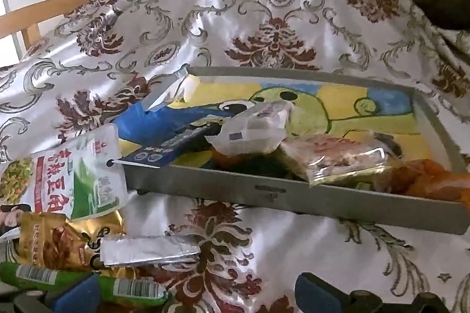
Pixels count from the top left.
- What depth does the camera see the silver sachet at?
A) 21.5 centimetres
B) 30.2 centimetres
C) 15.3 centimetres
- A)
- Which of the grey tray and the patterned satin cloth is the camera farther from?
A) the patterned satin cloth
B) the grey tray
- A)
- What distance separates the grey tray at pixel (276, 199) from the orange packet at pixel (441, 178)?
A) 8.0 centimetres
B) 13.0 centimetres
- B)
- Compare the depth of the gold foil pouch and the green sausage stick; which is closer to the camera?
A) the gold foil pouch
B) the green sausage stick
- B)
- Which is nearer in depth, the orange packet or the big white-and-green pickle bag?
A) the orange packet
B) the big white-and-green pickle bag
- A)
